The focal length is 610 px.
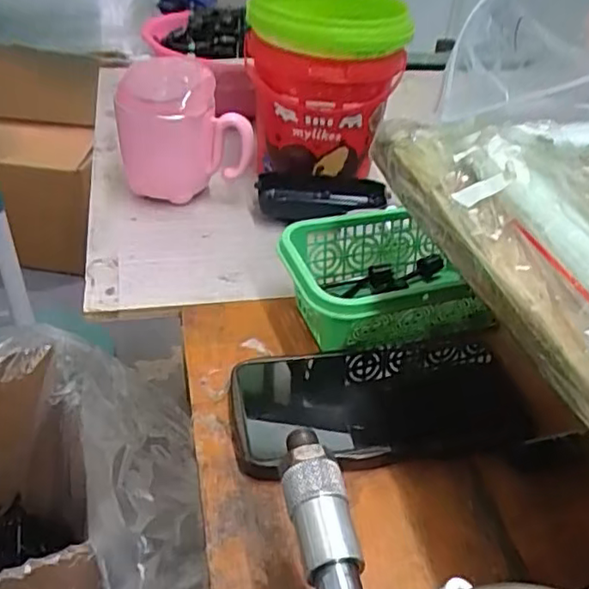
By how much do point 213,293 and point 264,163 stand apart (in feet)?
0.52

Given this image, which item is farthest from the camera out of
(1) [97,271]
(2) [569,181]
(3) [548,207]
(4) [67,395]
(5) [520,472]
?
(4) [67,395]

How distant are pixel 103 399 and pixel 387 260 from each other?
0.39 m

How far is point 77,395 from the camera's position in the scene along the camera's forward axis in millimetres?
696

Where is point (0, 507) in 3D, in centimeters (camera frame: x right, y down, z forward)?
(-40.6, 29.5, 85.0)

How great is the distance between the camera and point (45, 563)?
1.734 ft

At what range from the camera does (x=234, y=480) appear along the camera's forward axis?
0.32m

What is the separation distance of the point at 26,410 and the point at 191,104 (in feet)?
1.56

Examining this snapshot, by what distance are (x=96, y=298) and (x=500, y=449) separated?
27.9 centimetres

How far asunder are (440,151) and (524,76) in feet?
1.06

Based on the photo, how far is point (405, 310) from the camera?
1.198ft

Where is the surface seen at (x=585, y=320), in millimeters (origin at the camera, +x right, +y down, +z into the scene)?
(100, 9, 209)

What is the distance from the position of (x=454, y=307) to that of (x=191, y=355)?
0.17m

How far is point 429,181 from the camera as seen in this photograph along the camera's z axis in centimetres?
29.7

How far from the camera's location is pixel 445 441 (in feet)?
1.07

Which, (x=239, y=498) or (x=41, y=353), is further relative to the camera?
(x=41, y=353)

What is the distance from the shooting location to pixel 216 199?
0.54 meters

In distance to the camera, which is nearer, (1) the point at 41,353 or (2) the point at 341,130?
(2) the point at 341,130

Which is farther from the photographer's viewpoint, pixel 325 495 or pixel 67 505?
pixel 67 505

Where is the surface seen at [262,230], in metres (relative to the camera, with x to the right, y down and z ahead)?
(-0.026, -0.053, 0.507)

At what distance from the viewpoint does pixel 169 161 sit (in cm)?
53.1

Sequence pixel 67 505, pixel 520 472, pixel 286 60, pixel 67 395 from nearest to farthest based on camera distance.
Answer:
pixel 520 472 < pixel 286 60 < pixel 67 395 < pixel 67 505

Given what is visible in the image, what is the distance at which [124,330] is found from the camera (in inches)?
57.85
